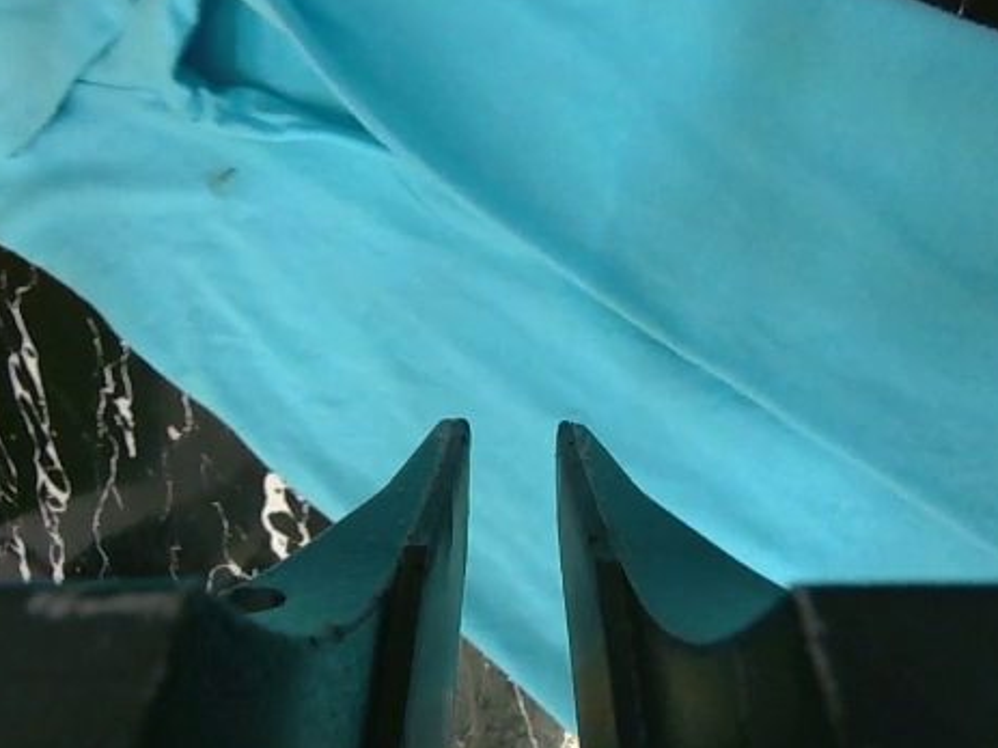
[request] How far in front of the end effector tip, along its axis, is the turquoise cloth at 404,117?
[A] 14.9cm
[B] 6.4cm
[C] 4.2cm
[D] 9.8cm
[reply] D
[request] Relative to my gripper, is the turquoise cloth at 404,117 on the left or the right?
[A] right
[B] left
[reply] B
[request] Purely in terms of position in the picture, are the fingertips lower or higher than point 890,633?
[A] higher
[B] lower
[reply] A
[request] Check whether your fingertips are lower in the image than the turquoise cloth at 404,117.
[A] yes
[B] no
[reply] A
